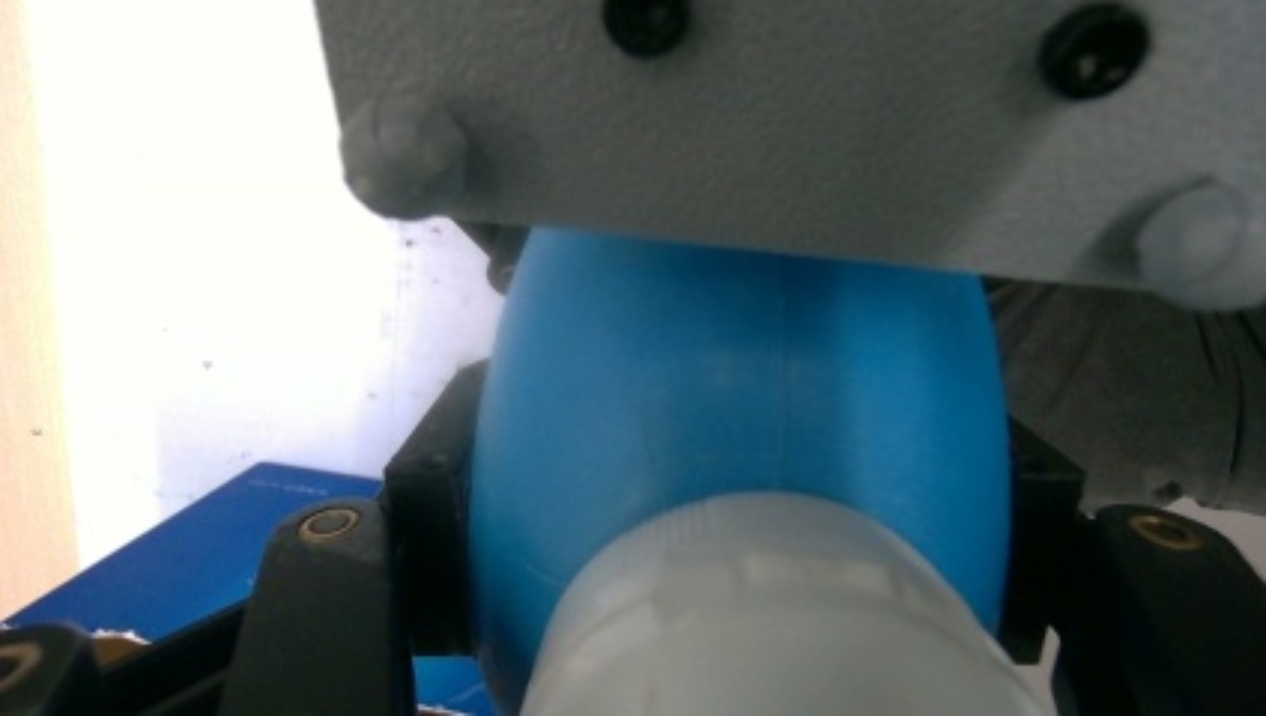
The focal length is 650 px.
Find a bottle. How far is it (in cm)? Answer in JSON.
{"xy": [733, 389], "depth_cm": 6.4}
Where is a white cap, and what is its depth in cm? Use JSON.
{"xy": [777, 613], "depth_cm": 4.7}
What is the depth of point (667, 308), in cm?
6.8
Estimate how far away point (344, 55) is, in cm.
4.5
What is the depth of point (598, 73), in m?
0.045
